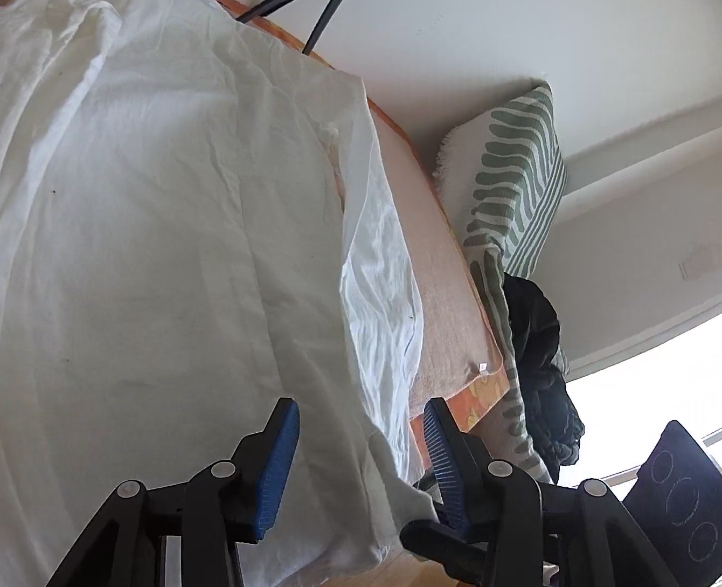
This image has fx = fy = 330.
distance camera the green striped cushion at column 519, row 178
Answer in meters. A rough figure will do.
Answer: About 0.68 meters.
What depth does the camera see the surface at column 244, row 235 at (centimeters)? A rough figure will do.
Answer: I'd estimate 17 centimeters.
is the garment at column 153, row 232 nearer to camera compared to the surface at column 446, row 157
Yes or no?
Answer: Yes.
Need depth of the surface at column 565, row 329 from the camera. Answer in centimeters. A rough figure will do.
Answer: Approximately 130 centimeters.
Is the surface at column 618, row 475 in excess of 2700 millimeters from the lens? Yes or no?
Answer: No.
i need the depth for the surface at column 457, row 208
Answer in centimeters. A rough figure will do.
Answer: The depth is 74 centimeters.
